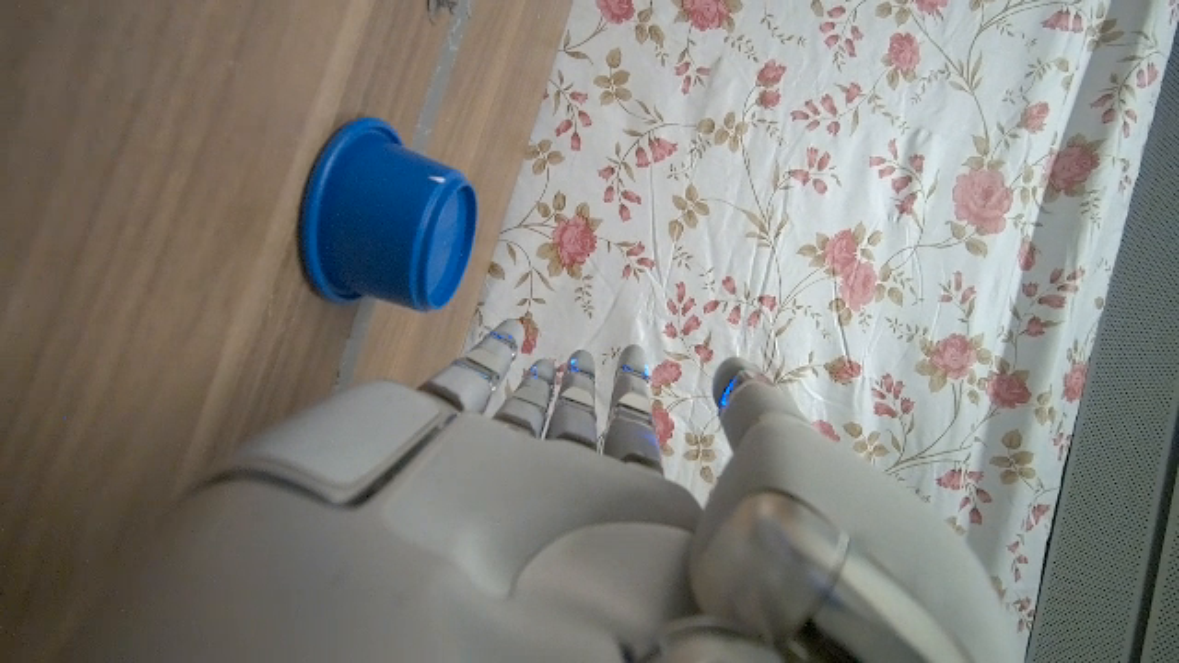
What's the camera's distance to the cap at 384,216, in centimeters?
about 16.7 centimeters

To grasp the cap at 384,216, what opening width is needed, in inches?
about 3.1 inches

